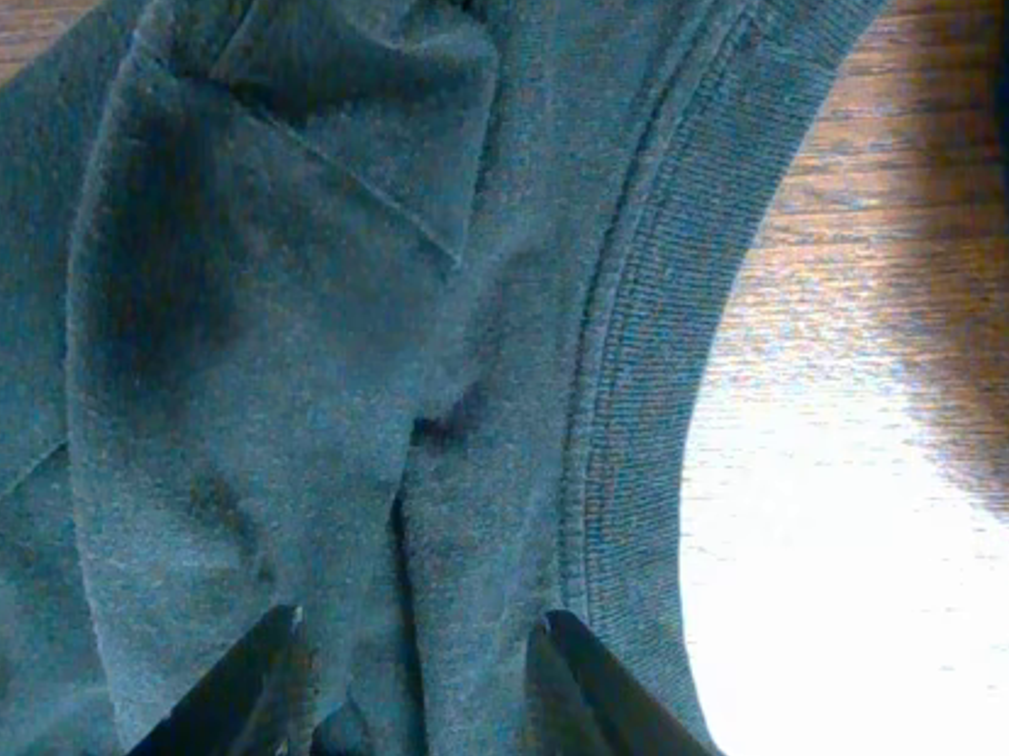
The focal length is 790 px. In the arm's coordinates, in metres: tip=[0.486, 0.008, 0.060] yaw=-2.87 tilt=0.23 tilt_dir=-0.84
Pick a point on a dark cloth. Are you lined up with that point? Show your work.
Dark cloth: at (242, 347)
Spot straight below the gripper: (450, 465)
Offset right in the image ≈ -0.040 m
Offset up in the image ≈ 0.023 m
Image right, in the arm's axes = (cos(yaw), sin(yaw)) = (cos(-2.87), sin(-2.87)) = (-0.963, -0.268)
Image up, in the arm's axes = (-sin(yaw), cos(yaw)) = (0.268, -0.963)
Move = offset right × image right + offset up × image up = -0.040 × (-0.963, -0.268) + 0.023 × (0.268, -0.963) = (0.045, -0.011) m
Target = tip + move = (0.486, 0.008) + (0.045, -0.011) = (0.531, -0.003) m
Distance to move = √(0.045² + (-0.011)²) = 0.046 m
Lined up (within 0.02 m)? 0.046 ≥ 0.02, so no
